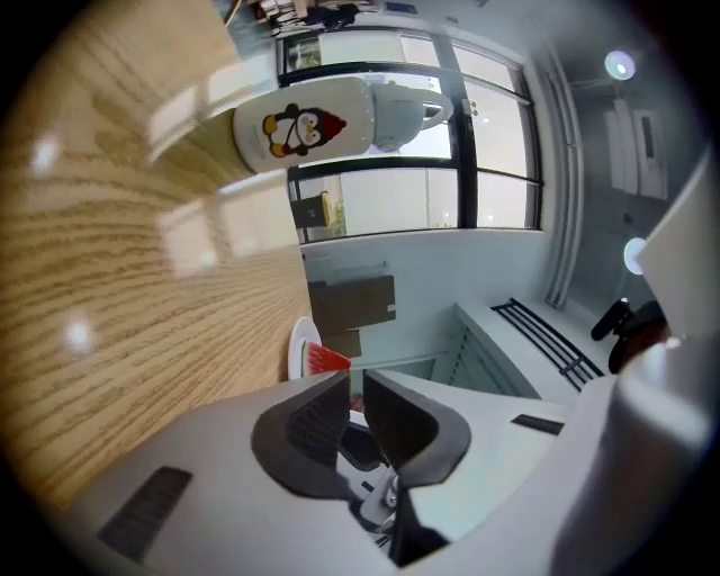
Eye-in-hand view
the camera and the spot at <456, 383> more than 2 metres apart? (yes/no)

yes

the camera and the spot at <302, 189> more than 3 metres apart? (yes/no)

no

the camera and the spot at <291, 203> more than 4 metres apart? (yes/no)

no

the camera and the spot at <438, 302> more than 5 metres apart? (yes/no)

no

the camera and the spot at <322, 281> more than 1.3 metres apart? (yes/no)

yes

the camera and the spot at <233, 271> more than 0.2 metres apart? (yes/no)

no

